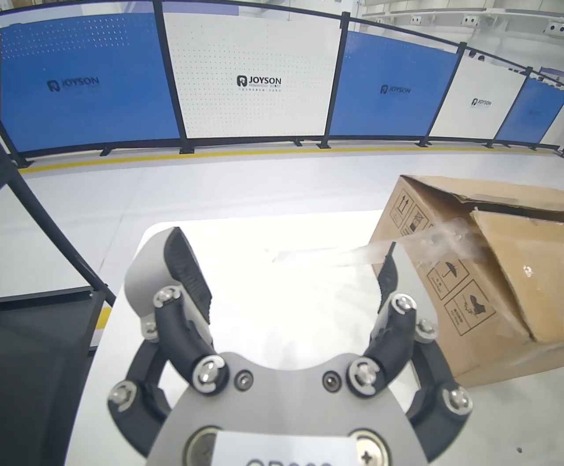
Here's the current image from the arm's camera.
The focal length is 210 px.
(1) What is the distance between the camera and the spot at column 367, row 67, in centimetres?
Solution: About 196.8 cm from the camera.
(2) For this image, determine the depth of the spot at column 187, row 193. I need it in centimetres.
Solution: Roughly 156.7 cm from the viewpoint.
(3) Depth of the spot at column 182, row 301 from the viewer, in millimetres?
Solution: Around 81 mm.
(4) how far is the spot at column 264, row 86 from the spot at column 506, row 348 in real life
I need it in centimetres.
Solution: I'd say 227.8 cm.
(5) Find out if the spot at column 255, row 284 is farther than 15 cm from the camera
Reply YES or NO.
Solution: YES
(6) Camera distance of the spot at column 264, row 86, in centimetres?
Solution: Somewhere near 188.3 cm.
